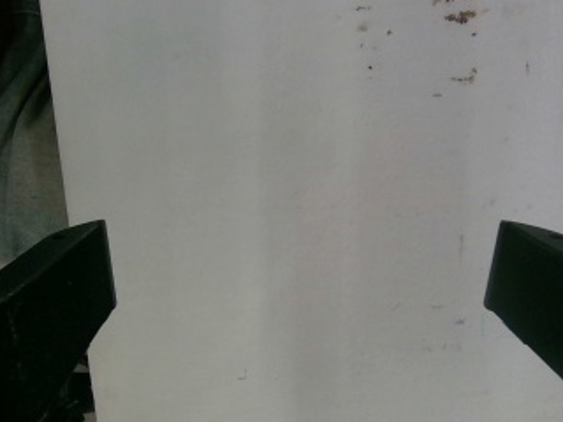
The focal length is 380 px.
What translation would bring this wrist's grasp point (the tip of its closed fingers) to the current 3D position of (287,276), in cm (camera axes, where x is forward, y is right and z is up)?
(12.1, 0.0, -3.4)

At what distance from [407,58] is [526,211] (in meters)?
0.114

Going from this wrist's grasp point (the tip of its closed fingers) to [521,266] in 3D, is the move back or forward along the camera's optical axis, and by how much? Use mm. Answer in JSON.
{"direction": "back", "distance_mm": 25}

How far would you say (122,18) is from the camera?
0.699 feet

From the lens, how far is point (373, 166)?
226 millimetres

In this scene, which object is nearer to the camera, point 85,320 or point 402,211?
point 85,320

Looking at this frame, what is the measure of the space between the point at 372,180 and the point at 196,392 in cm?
17.4

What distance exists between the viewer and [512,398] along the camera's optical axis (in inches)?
9.67

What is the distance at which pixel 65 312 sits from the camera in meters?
0.072

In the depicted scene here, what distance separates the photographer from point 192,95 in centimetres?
21.9

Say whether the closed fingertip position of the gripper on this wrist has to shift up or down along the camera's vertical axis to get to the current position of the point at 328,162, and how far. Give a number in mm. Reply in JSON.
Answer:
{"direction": "up", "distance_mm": 35}

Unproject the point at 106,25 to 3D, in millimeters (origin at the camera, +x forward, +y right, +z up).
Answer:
(213, -101, 107)

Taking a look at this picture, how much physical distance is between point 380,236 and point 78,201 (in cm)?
18.4

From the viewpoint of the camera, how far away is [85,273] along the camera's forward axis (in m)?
0.079

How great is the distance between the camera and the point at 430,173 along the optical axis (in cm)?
22.7

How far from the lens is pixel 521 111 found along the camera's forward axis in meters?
0.223

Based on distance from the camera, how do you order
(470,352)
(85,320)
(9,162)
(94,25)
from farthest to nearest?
1. (9,162)
2. (470,352)
3. (94,25)
4. (85,320)

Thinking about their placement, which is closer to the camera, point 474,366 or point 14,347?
point 14,347

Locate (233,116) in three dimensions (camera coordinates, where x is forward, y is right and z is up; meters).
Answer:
(0.221, -0.028, 0.055)

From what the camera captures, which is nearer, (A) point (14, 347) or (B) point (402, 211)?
(A) point (14, 347)

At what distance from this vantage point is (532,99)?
0.728 ft

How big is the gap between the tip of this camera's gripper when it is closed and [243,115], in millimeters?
127

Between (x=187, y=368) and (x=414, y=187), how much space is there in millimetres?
180

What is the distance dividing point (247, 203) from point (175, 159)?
0.050 metres

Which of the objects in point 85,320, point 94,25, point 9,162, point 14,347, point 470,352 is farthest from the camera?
point 9,162

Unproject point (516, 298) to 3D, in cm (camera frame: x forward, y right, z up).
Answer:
(9.0, 5.4, -2.0)
